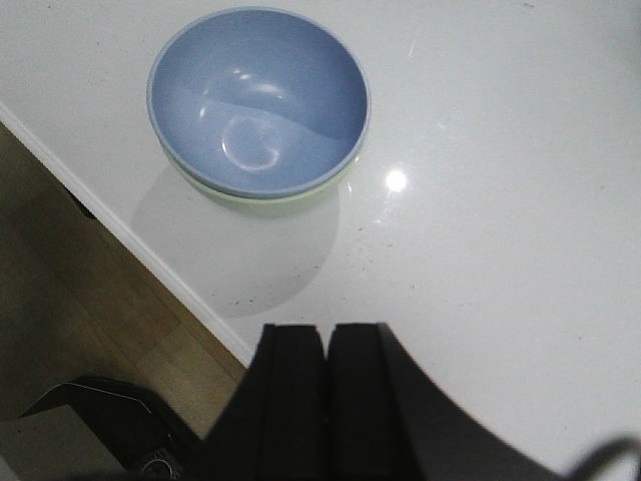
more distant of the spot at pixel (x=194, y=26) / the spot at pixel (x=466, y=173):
the spot at pixel (x=466, y=173)
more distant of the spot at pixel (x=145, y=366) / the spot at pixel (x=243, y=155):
the spot at pixel (x=145, y=366)
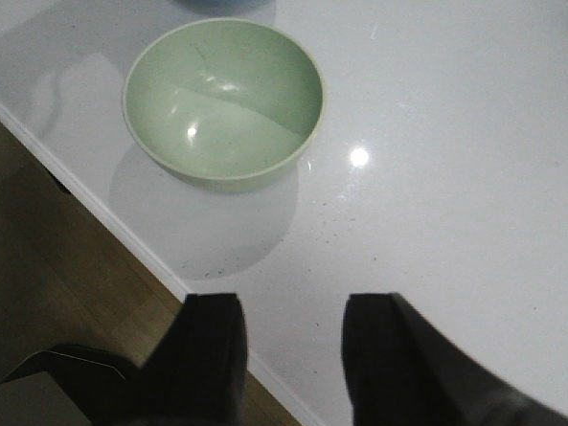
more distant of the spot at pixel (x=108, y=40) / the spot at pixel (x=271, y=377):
the spot at pixel (x=108, y=40)
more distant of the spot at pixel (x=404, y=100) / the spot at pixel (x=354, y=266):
the spot at pixel (x=404, y=100)
